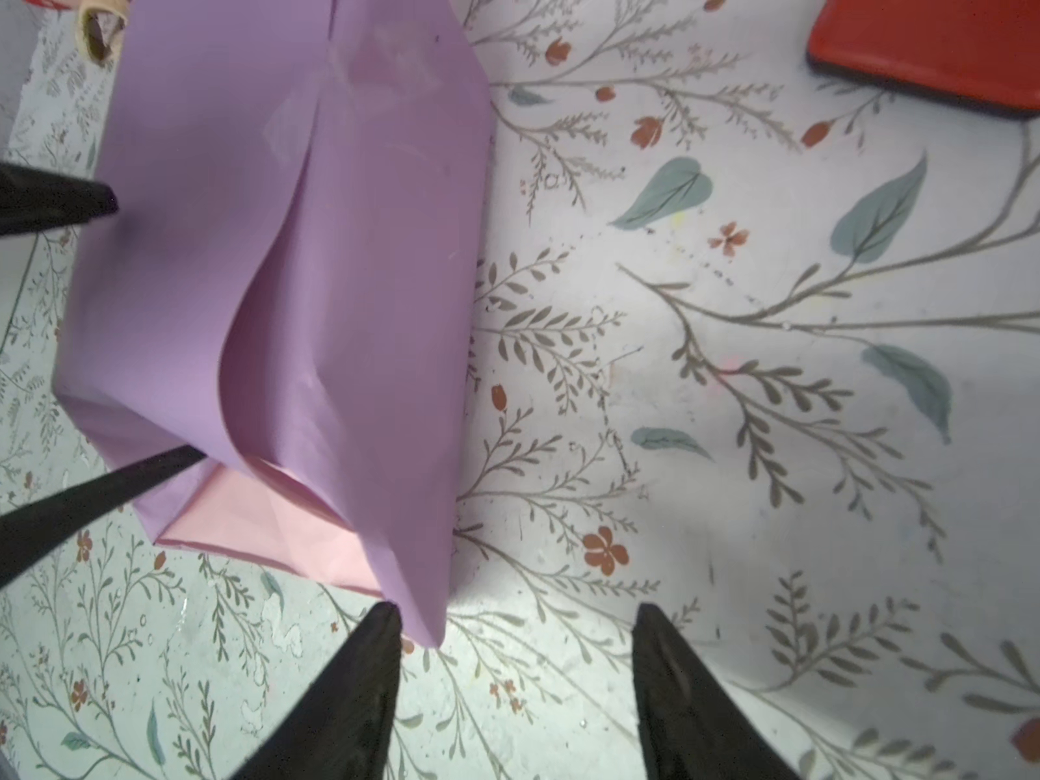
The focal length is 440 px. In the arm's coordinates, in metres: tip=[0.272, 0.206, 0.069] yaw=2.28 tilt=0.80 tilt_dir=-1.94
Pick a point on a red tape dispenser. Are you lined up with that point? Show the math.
Red tape dispenser: pixel (962, 47)
Where the gripper would land if lowered straight down: (587, 578)
Error right in the image ≈ 0.108 m
Error up in the image ≈ 0.126 m
Image right, in the arm's axes = (cos(yaw), sin(yaw)) = (cos(2.28), sin(2.28)) = (-0.651, 0.759)
Image up, in the arm's axes = (-sin(yaw), cos(yaw)) = (-0.759, -0.651)
Move = error right · image right + error up · image up = 0.108 · (-0.651, 0.759) + 0.126 · (-0.759, -0.651) = (-0.166, 0.000) m
Goal = tip + move = (0.272, 0.206) + (-0.166, 0.000) = (0.106, 0.206) m
Distance to move = √((-0.166)² + 0.000²) = 0.166 m
Lined up (within 0.02 m)? 0.166 ≥ 0.02, so no
